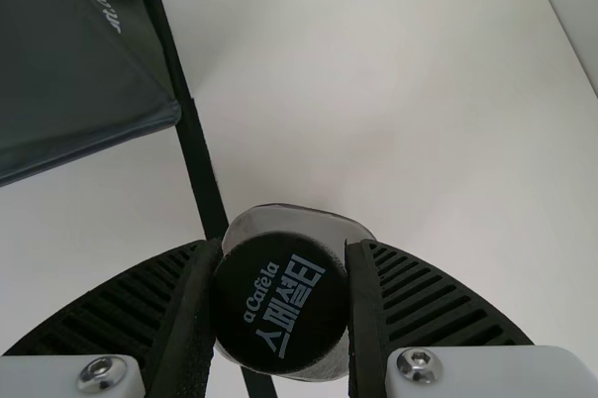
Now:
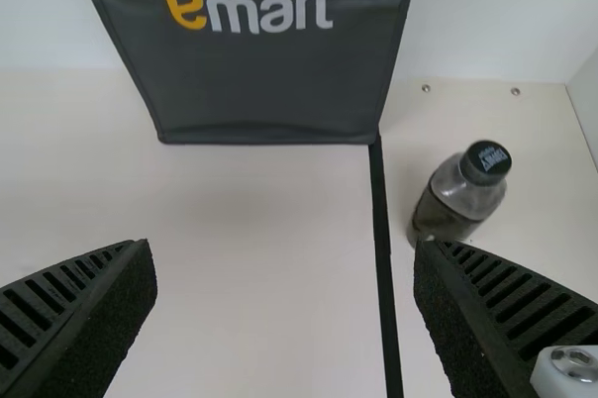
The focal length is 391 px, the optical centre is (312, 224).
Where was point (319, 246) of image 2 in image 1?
hidden
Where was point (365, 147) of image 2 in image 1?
[172, 128]
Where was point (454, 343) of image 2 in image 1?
on the gripper
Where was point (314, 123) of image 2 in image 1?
[42, 132]
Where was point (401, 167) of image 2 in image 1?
[239, 150]
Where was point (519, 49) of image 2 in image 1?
out of view
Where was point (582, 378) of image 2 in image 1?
on the gripper
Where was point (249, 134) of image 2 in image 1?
out of view
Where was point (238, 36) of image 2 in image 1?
out of view
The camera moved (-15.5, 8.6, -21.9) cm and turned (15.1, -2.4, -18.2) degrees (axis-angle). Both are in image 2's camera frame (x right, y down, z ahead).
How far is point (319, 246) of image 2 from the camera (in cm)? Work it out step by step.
In image 1: hidden, so can't triangulate
Estimated depth ≈ 46.9 cm
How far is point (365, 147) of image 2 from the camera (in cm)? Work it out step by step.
In image 1: (172, 128)
Lens distortion: small
Without the rotation = (172, 128) rotated by (-15.1, 2.4, 18.2) degrees = (214, 198)
Disparity in x = 214 - 365 = -151 px
Pixels from centre = 214 - 312 = -98 px
Depth = (focal length · move right - pixels from centre · move ahead) / disparity = (391 · (-15.5) - (-98) · (-21.9)) / (-151) = (-6060.5 - 2146.2) / (-151) = -8206.7 / (-151) = 54.3 cm
